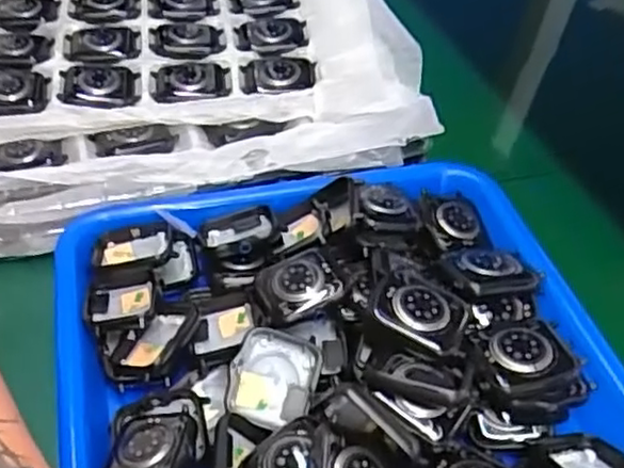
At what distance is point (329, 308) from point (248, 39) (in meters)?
0.22

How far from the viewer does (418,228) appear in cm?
38.5

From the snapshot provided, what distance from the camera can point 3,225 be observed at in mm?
371

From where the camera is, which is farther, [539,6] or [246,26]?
[539,6]

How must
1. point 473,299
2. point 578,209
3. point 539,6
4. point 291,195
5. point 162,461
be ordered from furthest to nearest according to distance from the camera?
point 539,6
point 578,209
point 291,195
point 473,299
point 162,461

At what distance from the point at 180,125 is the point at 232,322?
12.9 cm

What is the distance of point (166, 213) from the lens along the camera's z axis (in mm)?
391

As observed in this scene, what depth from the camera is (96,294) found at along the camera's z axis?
360 millimetres

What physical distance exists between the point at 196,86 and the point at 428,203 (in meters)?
0.15

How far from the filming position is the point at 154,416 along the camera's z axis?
1.013 ft

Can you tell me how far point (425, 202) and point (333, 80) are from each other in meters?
0.09

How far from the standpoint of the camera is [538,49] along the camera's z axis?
92.9cm

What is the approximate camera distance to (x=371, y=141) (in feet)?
1.35

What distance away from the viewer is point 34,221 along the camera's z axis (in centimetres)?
37.5

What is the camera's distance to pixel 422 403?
0.30 meters

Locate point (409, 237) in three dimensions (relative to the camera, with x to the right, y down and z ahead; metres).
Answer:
(0.049, 0.002, 0.382)

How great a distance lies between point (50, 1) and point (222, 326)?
292 mm

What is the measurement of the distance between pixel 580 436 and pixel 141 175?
0.812 feet

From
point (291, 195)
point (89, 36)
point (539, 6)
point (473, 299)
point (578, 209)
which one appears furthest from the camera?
point (539, 6)

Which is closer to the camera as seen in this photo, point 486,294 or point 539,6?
point 486,294

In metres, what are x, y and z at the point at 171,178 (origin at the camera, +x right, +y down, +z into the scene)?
(-0.078, -0.031, 0.385)

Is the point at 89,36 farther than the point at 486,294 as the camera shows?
Yes

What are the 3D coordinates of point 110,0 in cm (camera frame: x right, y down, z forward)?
(-14.4, -16.7, 49.6)
